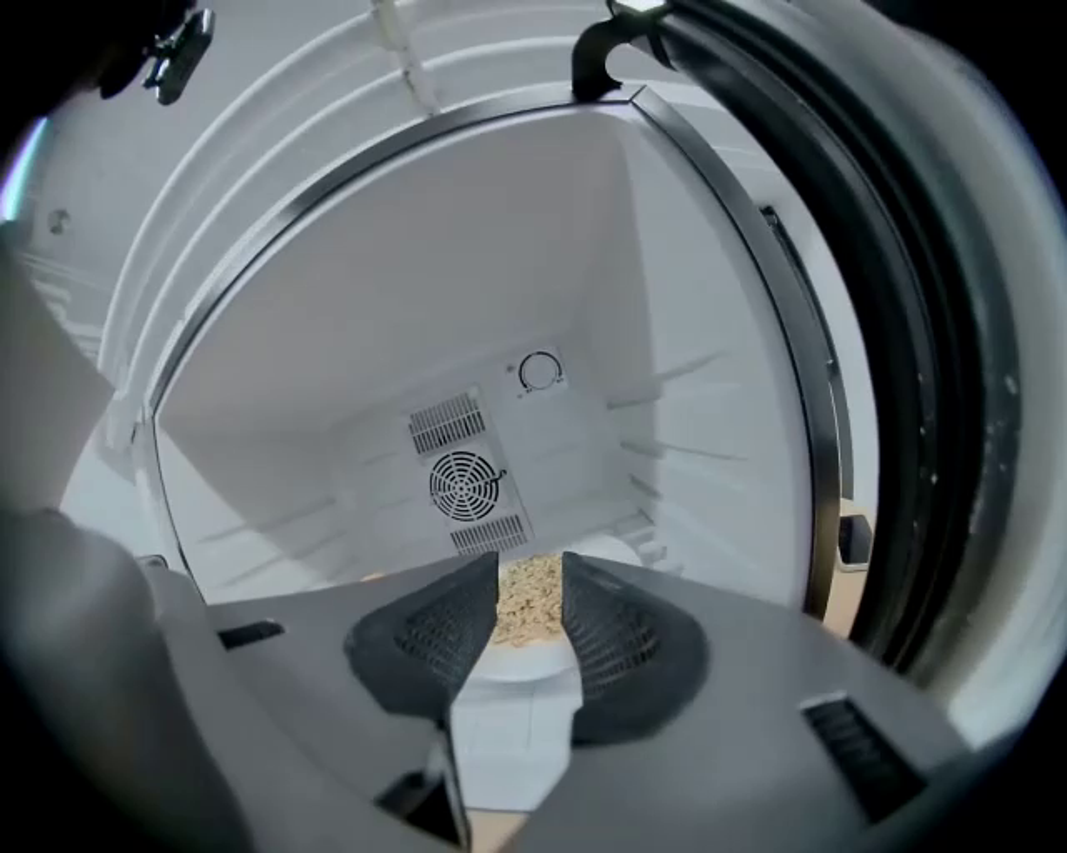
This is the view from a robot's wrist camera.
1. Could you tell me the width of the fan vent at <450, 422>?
4.6 centimetres
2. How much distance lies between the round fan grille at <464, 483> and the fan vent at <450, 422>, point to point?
7.2 centimetres
